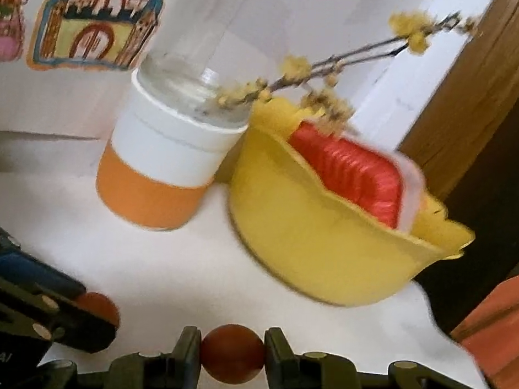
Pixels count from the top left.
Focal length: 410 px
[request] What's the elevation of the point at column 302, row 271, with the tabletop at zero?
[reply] ~1.1in
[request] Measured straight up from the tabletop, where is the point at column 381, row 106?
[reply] ~5.1in
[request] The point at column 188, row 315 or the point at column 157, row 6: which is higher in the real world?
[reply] The point at column 157, row 6
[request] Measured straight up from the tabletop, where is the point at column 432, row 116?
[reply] ~6.2in
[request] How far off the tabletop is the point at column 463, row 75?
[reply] ~8.5in
